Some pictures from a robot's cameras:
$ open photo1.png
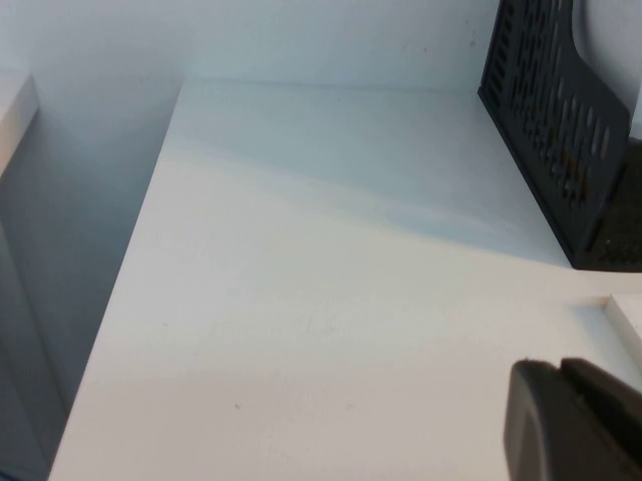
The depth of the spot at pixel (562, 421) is 8.8 cm.
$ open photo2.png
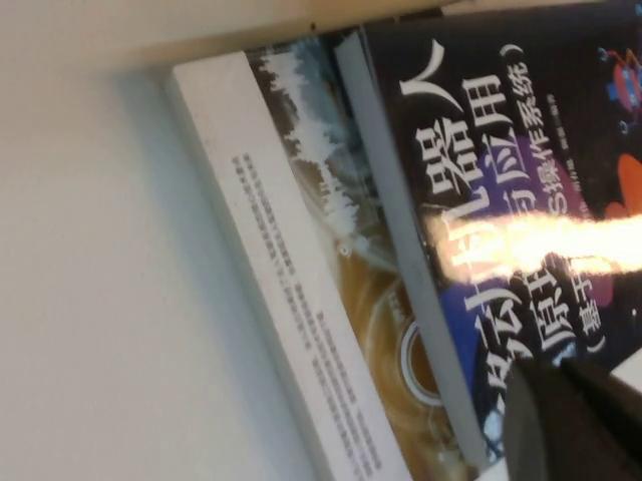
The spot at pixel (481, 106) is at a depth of 25.5 cm.
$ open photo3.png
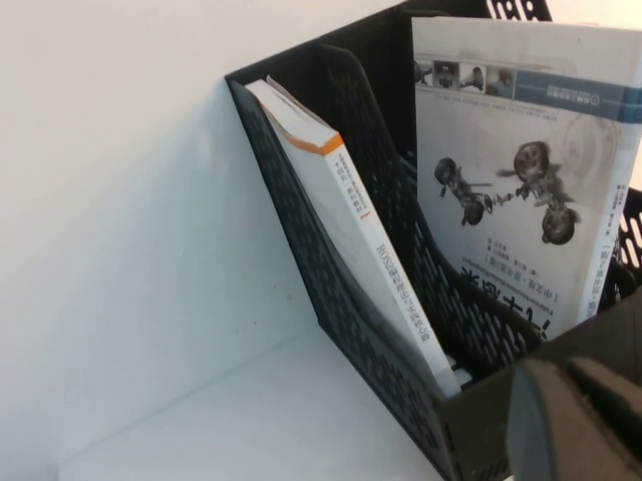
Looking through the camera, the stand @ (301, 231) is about 51.1 cm away.
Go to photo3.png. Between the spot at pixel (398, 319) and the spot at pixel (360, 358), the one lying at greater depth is the spot at pixel (360, 358).
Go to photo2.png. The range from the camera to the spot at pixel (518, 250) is 25.6 cm.
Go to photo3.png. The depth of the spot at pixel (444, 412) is 37.2 cm.
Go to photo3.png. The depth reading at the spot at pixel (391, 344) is 42.5 cm.
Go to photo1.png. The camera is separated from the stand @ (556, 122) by 42.6 cm.
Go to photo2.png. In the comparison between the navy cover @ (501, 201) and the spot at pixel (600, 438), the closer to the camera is the spot at pixel (600, 438).
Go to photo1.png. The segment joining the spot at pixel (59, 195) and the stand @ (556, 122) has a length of 49.5 cm.
